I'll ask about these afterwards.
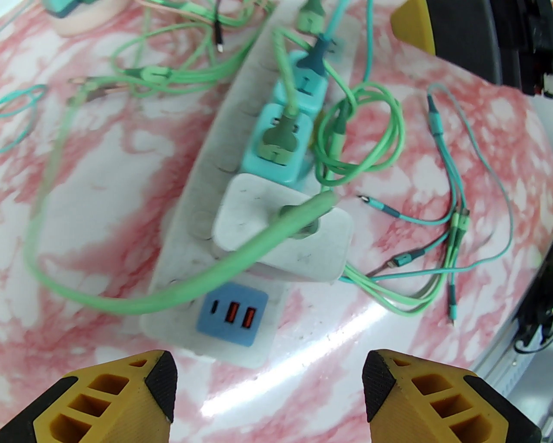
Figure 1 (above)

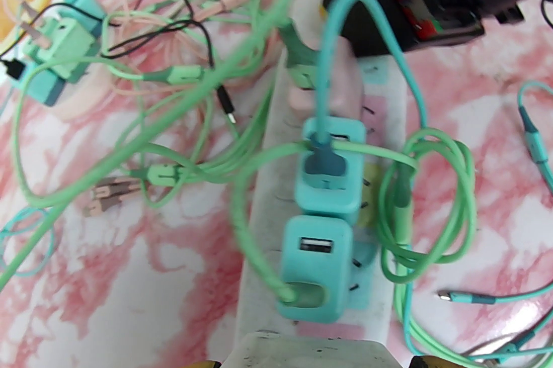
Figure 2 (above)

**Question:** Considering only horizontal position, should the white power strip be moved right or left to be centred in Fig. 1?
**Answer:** right

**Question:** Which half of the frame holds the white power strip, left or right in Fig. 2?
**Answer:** right

